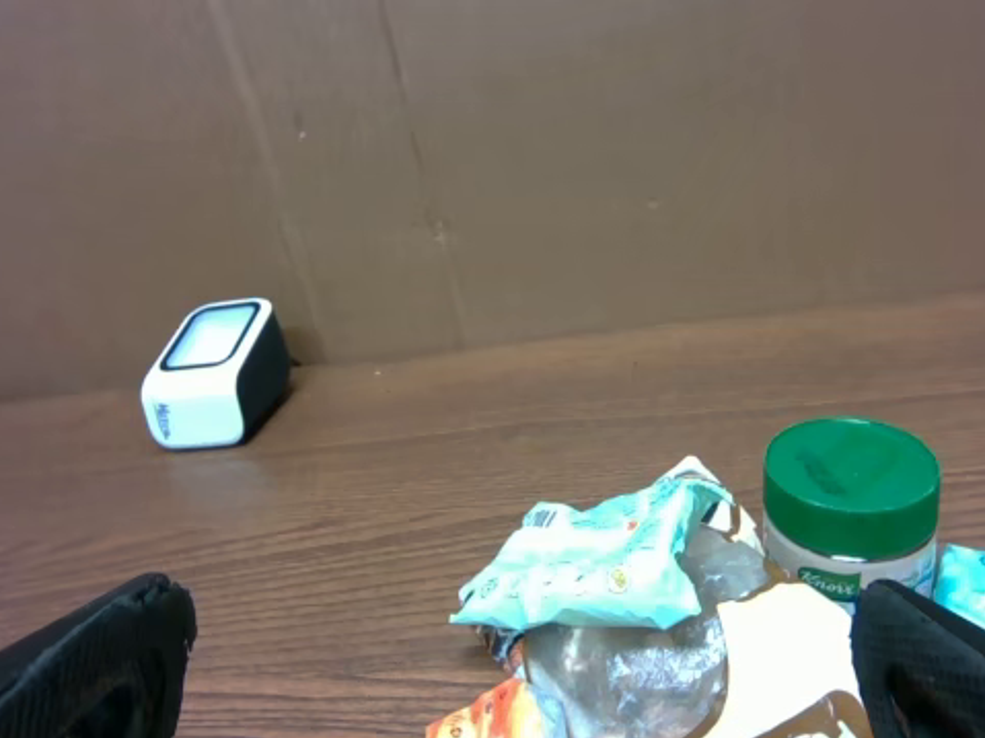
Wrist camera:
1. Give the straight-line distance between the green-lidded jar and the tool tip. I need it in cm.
approx. 20.5 centimeters
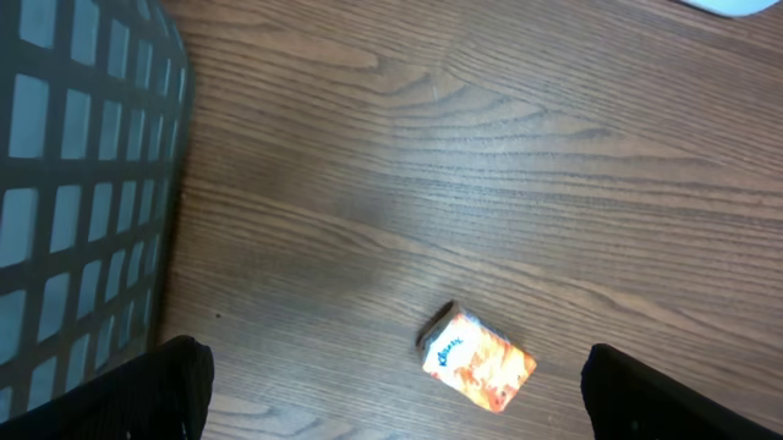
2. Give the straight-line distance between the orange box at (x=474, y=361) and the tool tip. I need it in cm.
approx. 21.9 centimeters
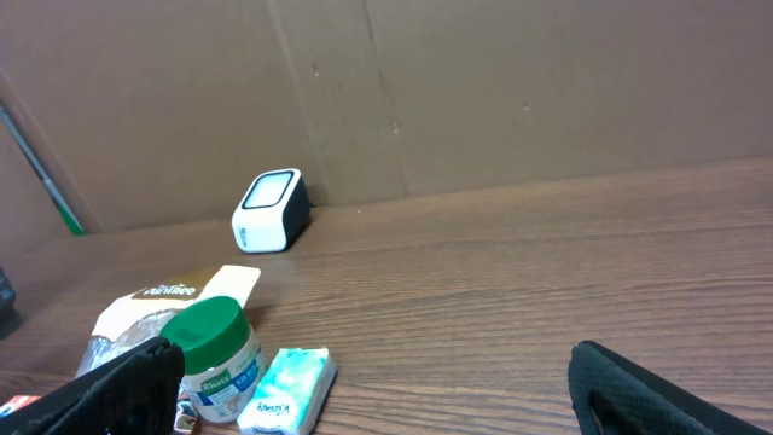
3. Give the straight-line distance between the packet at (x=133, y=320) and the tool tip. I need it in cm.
approx. 36.2 centimeters
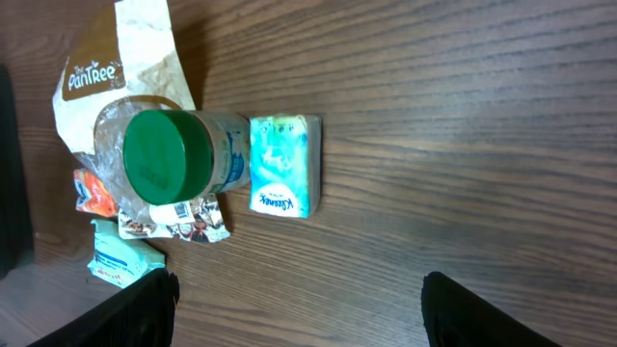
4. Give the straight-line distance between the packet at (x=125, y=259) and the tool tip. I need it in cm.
approx. 33.2 centimeters
